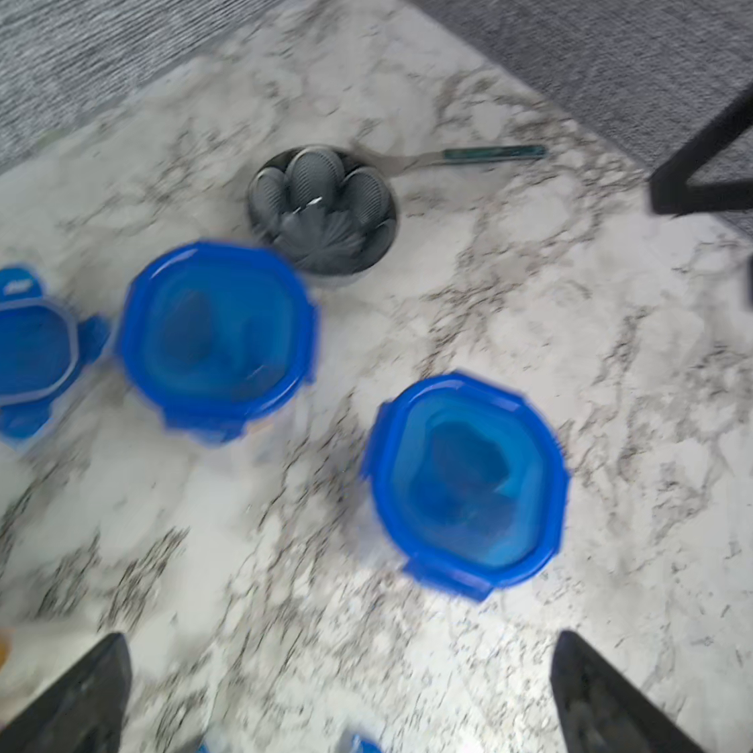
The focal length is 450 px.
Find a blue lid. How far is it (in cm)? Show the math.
Position in the image: (466, 473)
Edge pixels: (384, 524), (555, 439)
Apparent size = sqrt((555 - 384)^2 + (524 - 439)^2) = 191 px
Actual size ≈ 7.8 cm
Distance from the camera = focal length * actual size / apparent size = 450 * 7.8 / 191 = 18.4 cm
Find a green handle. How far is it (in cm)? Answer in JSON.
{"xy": [507, 152], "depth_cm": 44.3}
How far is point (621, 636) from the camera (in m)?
0.310
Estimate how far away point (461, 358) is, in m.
0.365
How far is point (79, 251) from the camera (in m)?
0.350
